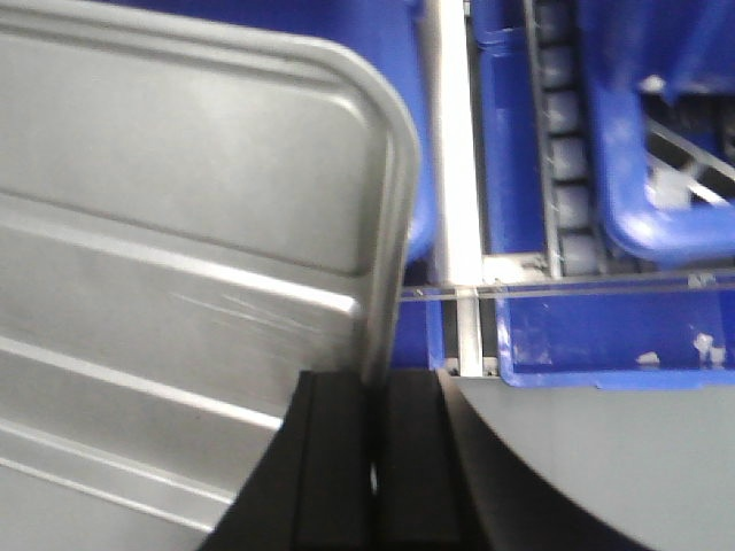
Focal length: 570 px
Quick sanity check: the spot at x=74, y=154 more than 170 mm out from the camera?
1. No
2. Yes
1. No
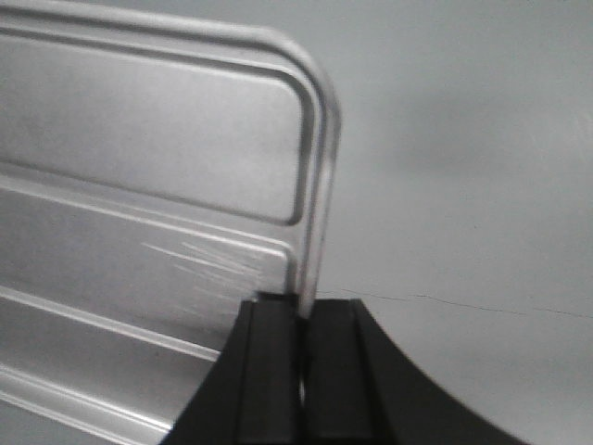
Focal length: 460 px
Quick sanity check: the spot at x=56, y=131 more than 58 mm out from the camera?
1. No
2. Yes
2. Yes
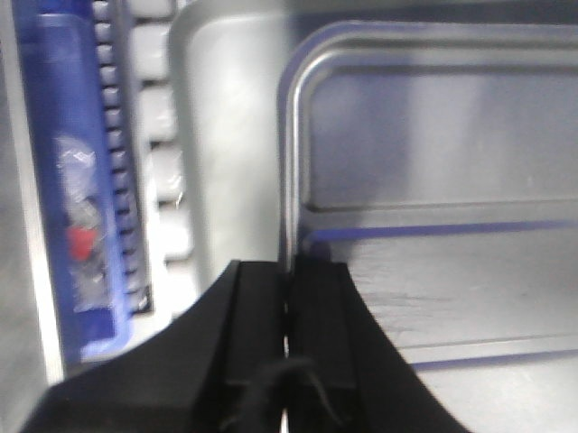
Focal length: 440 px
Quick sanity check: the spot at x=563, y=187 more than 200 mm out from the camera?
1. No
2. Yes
1. No
